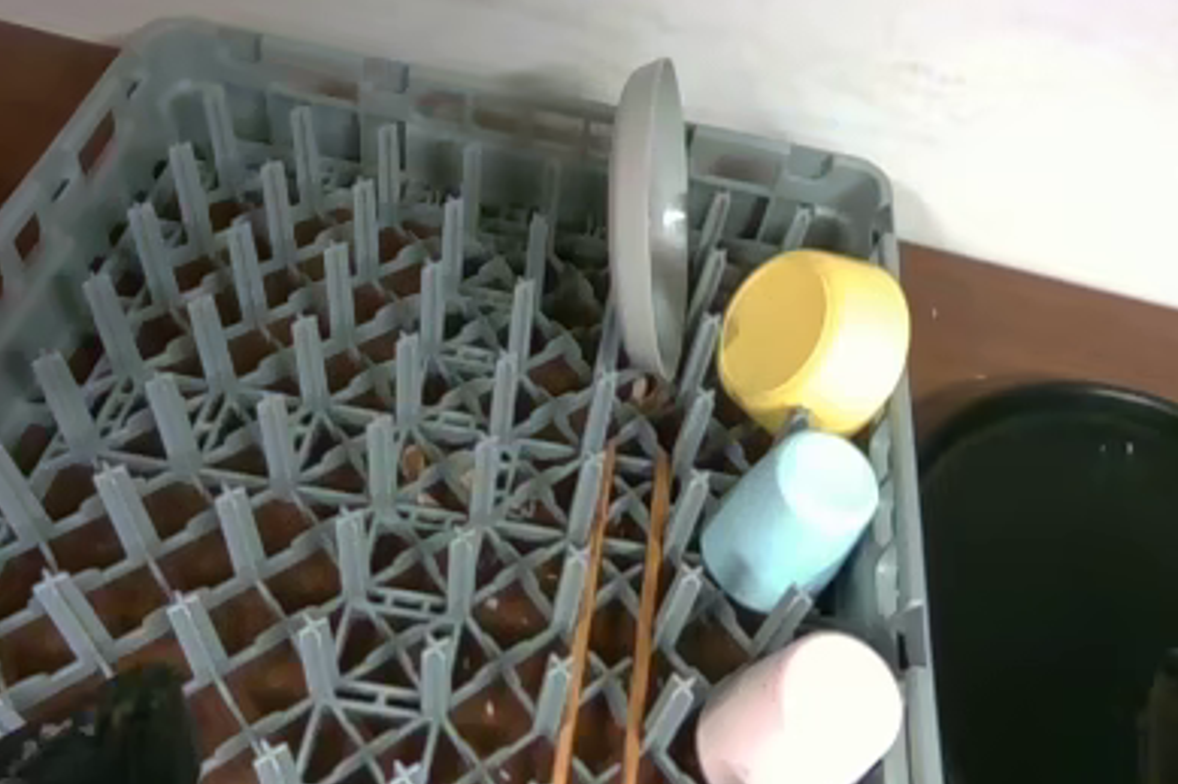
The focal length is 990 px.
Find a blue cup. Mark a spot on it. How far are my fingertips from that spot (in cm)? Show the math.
Where the fingertips would meet: at (670, 710), depth ≈ 9.5 cm
Blue cup: at (800, 507), depth ≈ 47.1 cm
Ahead = object depth - fingertip depth = 47.1 - 9.5 = 37.6 cm
Right of the fingertips ≈ 5.9 cm
Down from the fingertips ≈ 3.5 cm
Straight-line distance = sqrt(ahead^2 + right^2 + down^2) = sqrt(37.6^2 + 5.9^2 + 3.5^2) = 38.2 cm
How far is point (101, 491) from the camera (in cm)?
42.8
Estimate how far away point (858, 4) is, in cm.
62.6
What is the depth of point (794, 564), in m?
0.491
